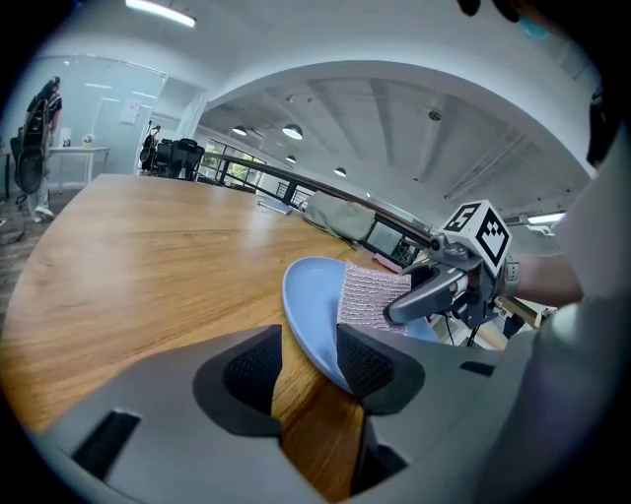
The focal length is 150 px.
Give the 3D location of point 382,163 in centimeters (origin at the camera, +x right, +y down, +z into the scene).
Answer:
(257.8, -336.9, 483.0)

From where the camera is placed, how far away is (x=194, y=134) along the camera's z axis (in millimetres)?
3385

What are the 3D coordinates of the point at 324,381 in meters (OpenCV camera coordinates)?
(0.009, 0.109, 0.102)

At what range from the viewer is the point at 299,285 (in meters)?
0.199

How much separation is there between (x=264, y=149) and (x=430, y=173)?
20.788ft

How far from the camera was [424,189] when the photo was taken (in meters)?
4.480

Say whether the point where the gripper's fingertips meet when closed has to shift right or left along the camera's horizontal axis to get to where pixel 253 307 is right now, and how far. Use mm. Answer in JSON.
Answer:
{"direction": "left", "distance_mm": 72}

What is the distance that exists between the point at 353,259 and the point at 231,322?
16.48 inches

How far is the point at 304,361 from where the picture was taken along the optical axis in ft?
0.369

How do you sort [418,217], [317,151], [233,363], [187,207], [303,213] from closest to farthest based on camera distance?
[233,363] < [187,207] < [303,213] < [418,217] < [317,151]

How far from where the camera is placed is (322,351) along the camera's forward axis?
0.421 ft

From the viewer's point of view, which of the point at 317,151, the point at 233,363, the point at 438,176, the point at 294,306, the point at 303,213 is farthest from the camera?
the point at 317,151

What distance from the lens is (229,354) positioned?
5.3cm

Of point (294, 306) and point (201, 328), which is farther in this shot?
point (294, 306)

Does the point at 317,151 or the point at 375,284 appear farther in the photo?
the point at 317,151

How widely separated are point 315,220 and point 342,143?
5565 millimetres

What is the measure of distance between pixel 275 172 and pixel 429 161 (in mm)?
4710

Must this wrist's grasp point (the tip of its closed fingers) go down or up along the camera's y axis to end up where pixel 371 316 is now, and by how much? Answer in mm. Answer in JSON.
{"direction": "down", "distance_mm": 22}

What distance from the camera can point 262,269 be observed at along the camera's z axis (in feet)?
0.714

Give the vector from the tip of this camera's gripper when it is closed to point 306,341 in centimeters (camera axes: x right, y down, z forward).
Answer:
(-1.5, 2.5, 0.9)

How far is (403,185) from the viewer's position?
4.774 m

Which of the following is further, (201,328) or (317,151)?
(317,151)

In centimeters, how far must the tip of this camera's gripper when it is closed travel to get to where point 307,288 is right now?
9.5

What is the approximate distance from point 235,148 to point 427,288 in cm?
699.8

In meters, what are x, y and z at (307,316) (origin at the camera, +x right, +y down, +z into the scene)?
(-0.007, 0.071, 0.156)

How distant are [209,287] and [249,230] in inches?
8.24

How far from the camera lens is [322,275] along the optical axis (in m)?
0.256
